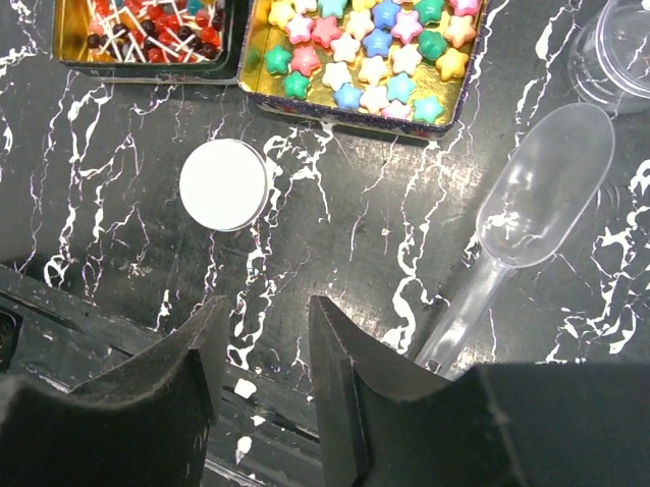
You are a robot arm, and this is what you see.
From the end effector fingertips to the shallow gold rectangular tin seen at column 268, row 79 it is 0.289 meters.
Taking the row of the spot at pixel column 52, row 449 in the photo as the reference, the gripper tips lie above it.
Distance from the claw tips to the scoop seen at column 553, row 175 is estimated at 0.296 meters.
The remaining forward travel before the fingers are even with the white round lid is 0.225 meters.
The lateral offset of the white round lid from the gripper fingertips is 0.041 meters left.
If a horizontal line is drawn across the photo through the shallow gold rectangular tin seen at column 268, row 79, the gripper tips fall below it.
